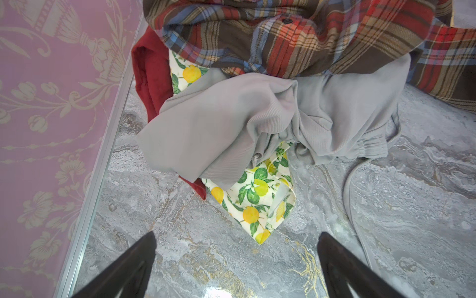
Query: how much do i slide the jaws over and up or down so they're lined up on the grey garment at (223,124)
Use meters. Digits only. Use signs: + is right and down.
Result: -0.012, -0.021
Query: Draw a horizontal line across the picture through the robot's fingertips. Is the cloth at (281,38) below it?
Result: no
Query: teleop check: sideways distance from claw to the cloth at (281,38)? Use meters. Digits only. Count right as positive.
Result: +0.056
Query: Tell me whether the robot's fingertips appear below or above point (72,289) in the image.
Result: above
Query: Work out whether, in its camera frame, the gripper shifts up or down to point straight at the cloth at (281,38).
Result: up
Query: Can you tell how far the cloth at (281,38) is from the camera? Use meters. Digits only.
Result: 0.196
